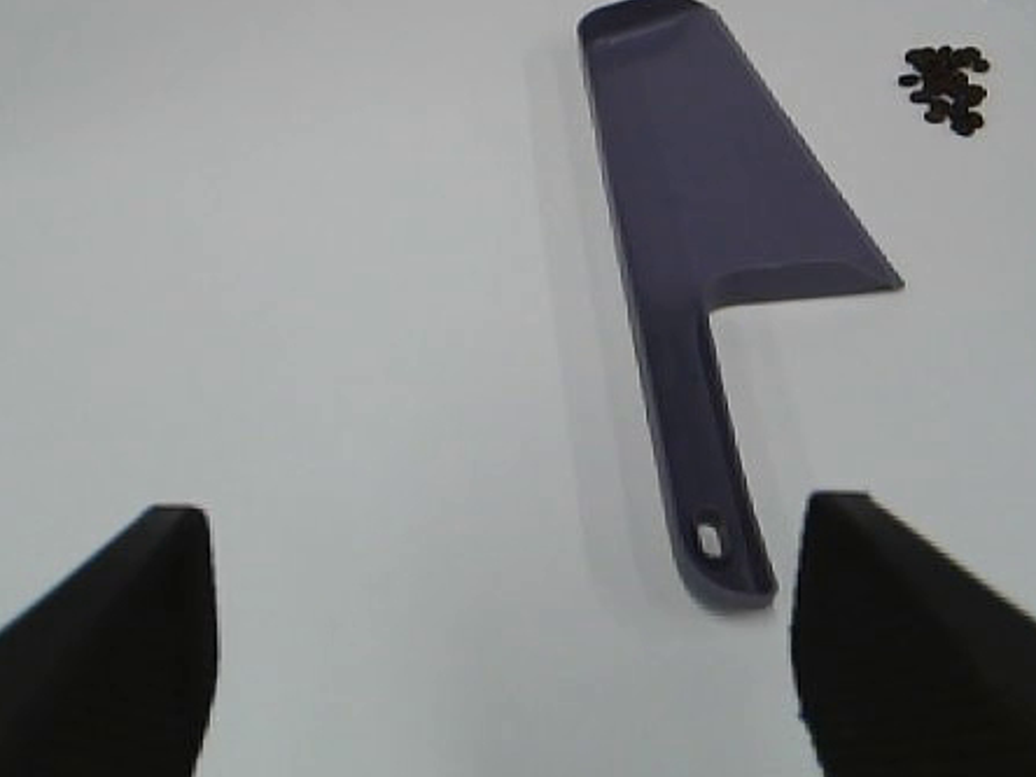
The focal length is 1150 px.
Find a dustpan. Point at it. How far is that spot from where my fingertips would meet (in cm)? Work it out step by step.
Where the fingertips would meet: at (496, 581), depth: about 12.1 cm
Dustpan: at (726, 178), depth: about 52.1 cm
Ahead = object depth - fingertip depth = 52.1 - 12.1 = 40.0 cm
Right of the fingertips: about 10.4 cm
Down from the fingertips: about -7.7 cm
Total distance = sqrt(ahead^2 + right^2 + down^2) = sqrt(40.0^2 + 10.4^2 + (-7.7)^2) = 42.0 cm
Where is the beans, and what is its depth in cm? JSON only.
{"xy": [946, 89], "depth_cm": 55.5}
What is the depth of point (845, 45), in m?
0.58
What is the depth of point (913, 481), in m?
0.42
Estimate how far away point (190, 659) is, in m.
0.11
